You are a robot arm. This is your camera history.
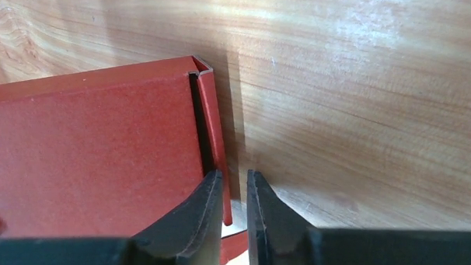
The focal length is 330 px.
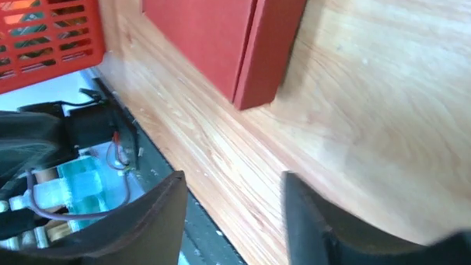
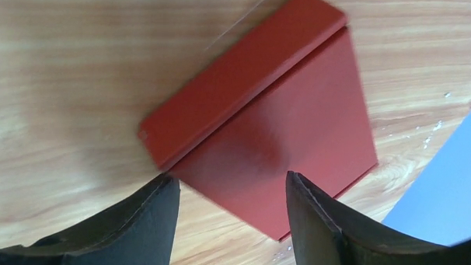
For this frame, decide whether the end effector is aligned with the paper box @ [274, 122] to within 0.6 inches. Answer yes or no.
No
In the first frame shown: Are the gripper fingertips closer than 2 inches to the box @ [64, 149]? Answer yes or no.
No
